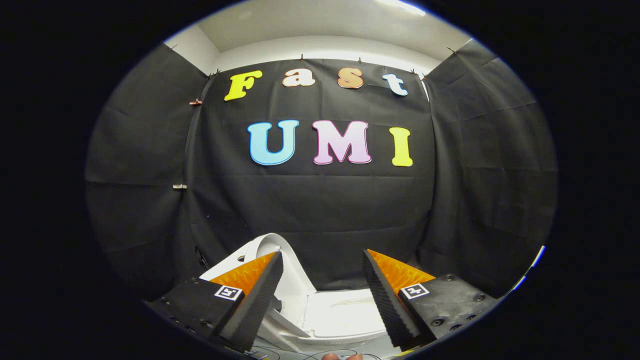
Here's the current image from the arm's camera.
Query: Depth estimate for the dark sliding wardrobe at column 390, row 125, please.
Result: no dark sliding wardrobe in this image
